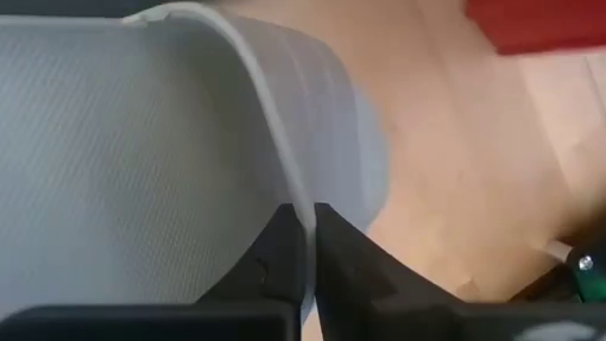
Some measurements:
How far is the beige slide @ <297, 206> to the spot at pixel <339, 241>?
0.019 m.
distance from camera to the beige slide @ <297, 206>?
1. 0.095 m
2. 0.062 m
3. 0.146 m
1
Has the spot at pixel <300, 191> got more than 0.2 m of space between it and the camera?
1. Yes
2. No
2
Estimate the distance that separates the spot at pixel <480, 39> and the spot at pixel <300, 191>.
1. 0.116 m
2. 0.036 m
3. 0.065 m
4. 0.208 m
4
What's the z-distance of the spot at pixel <574, 118> from the camera?
1. 0.272 m
2. 0.139 m
1
whether the spot at pixel <14, 6> is farther from the viewer than the spot at pixel <518, 214>
1. No
2. Yes
1
How far is the spot at pixel <378, 140> from me, looking through this camera?
1. 0.056 m
2. 0.151 m
3. 0.247 m
4. 0.092 m
3
For this image, determine the depth of the spot at pixel <480, 39>.
1. 0.371 m
2. 0.166 m
3. 0.111 m
4. 0.248 m
4
